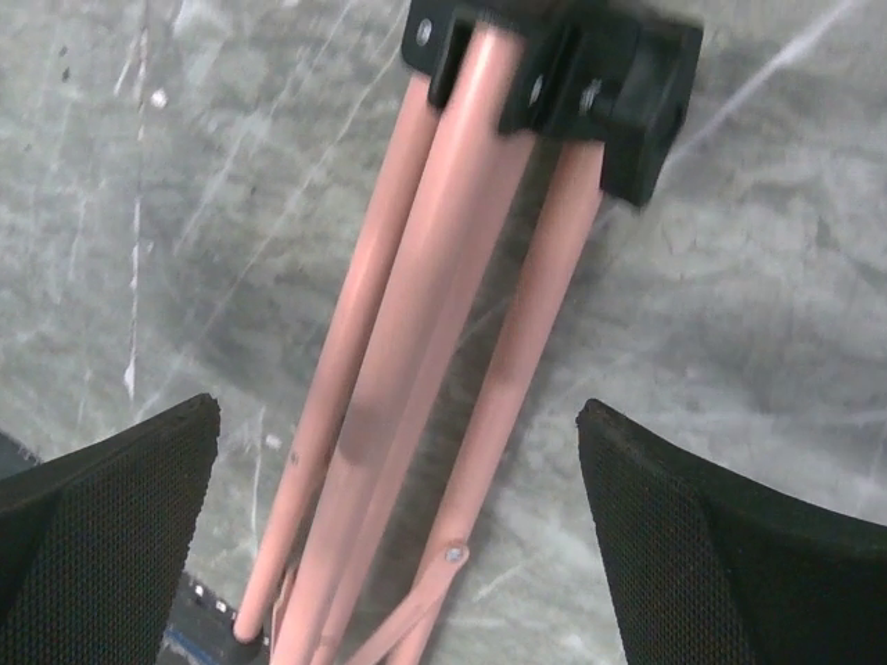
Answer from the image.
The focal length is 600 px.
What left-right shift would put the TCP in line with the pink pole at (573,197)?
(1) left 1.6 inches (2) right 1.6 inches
(2)

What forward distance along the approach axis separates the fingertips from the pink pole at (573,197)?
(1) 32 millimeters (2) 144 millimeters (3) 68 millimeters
(1)

